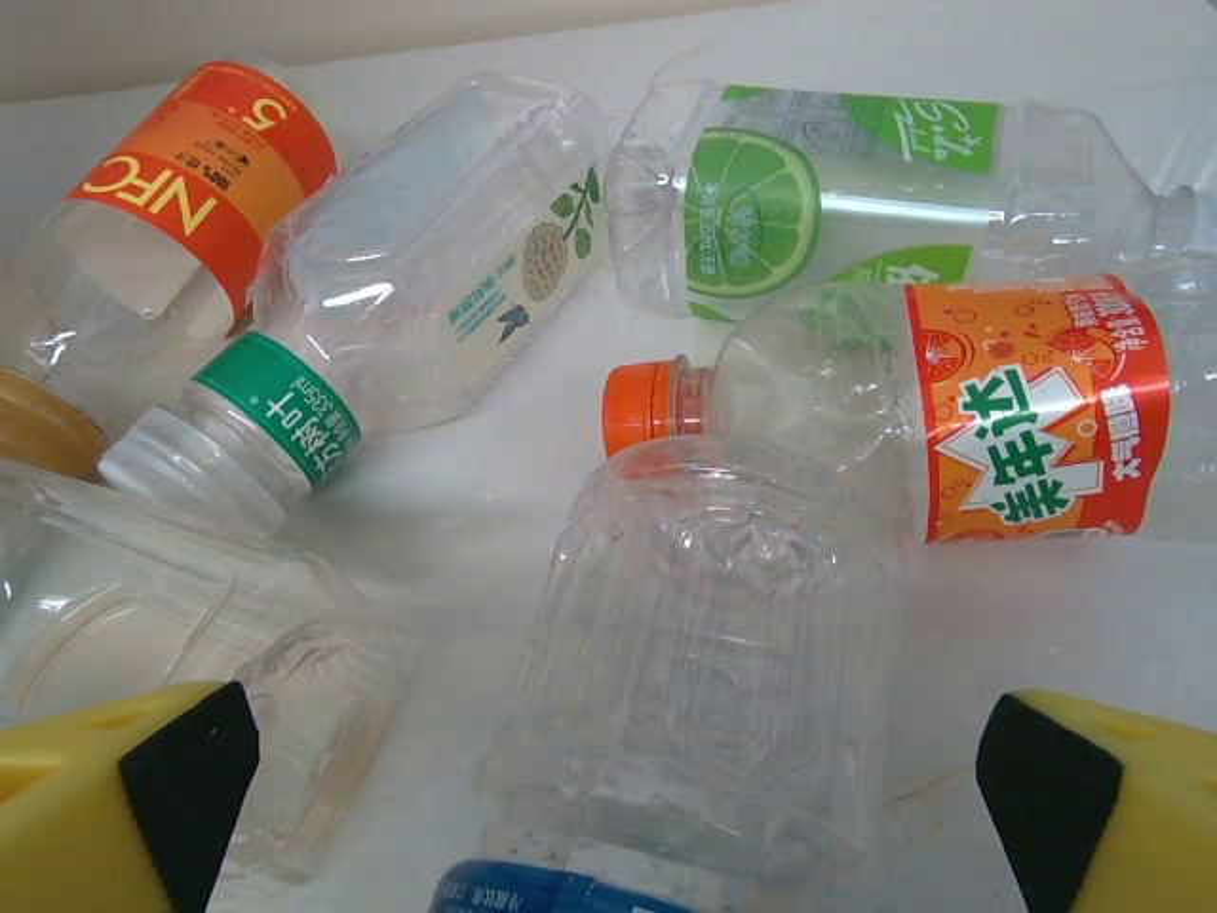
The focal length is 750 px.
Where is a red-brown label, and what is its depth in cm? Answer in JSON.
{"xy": [1046, 379], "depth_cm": 13.8}
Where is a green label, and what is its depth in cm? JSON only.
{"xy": [255, 371], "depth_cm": 17.8}
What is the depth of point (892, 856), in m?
0.138
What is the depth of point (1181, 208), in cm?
17.9
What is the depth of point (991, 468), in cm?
14.3
